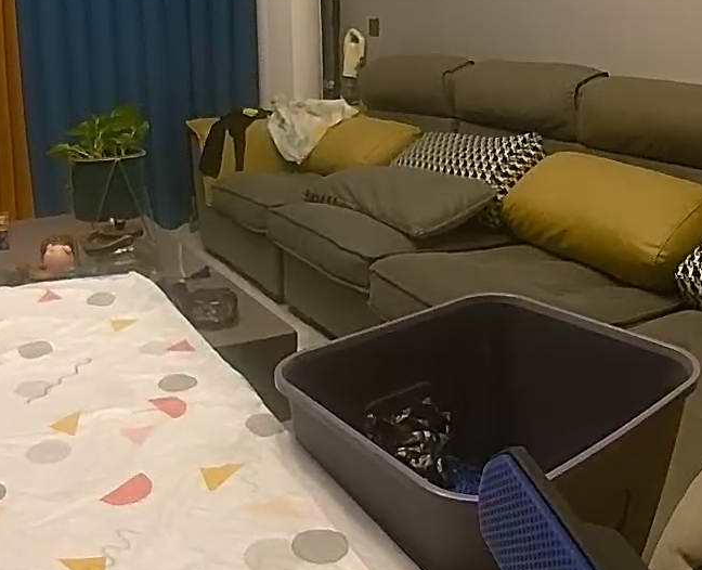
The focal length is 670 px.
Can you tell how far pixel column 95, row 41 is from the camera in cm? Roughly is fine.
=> The depth is 303 cm.
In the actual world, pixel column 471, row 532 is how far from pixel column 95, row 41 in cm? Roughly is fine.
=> 331 cm or so.
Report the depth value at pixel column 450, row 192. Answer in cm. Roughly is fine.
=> Roughly 201 cm from the viewpoint.
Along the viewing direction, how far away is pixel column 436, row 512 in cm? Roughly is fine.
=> That's 31 cm.
